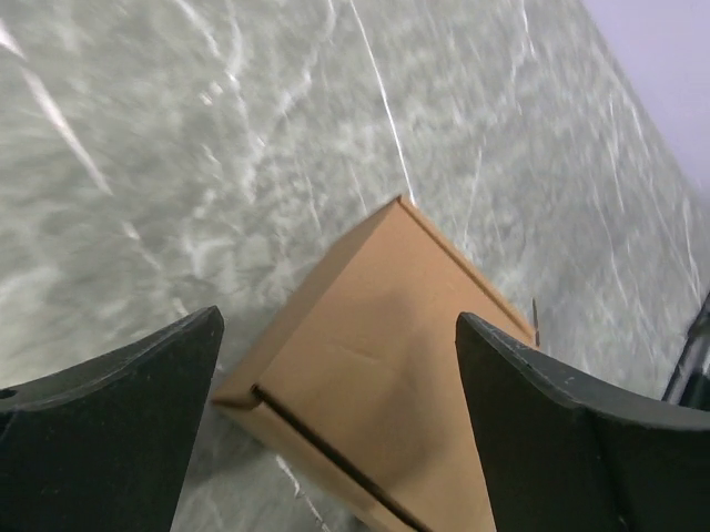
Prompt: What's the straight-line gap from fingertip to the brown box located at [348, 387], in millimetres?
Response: That's about 26 millimetres.

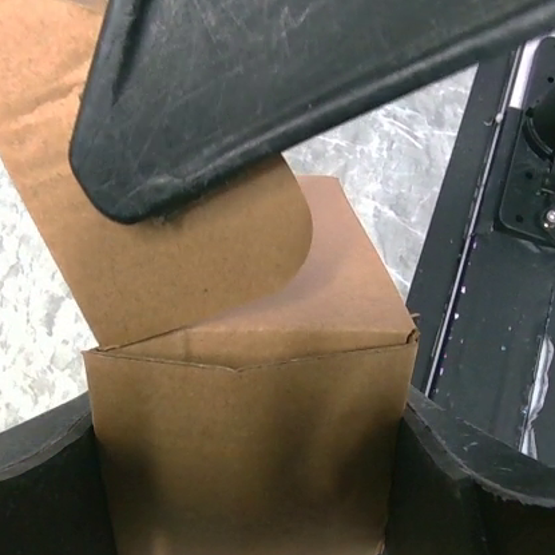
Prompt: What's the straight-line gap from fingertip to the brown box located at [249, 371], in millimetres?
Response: That's about 63 millimetres.

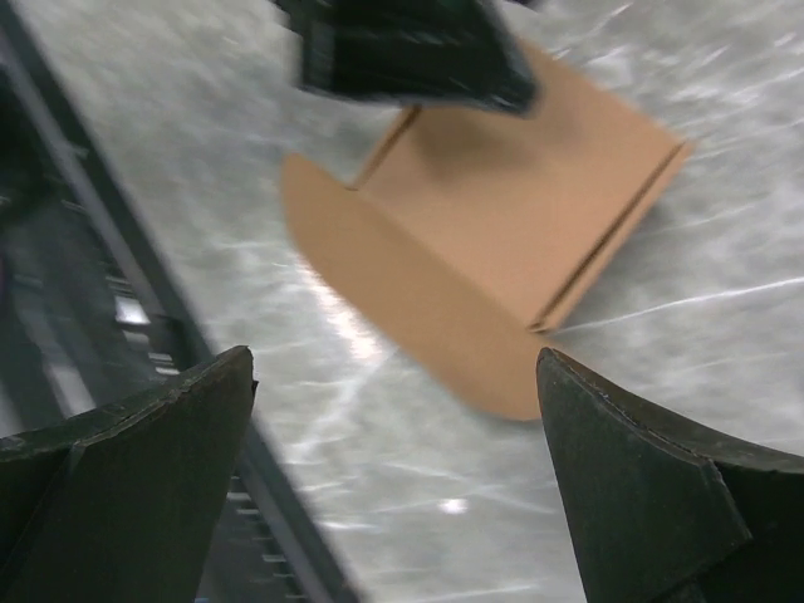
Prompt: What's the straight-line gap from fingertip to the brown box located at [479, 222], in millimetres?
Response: That's about 94 millimetres.

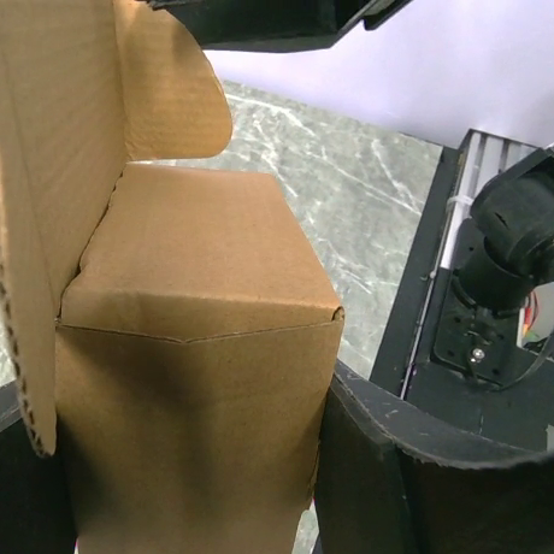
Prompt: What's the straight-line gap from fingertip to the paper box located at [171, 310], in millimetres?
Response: That's about 64 millimetres.

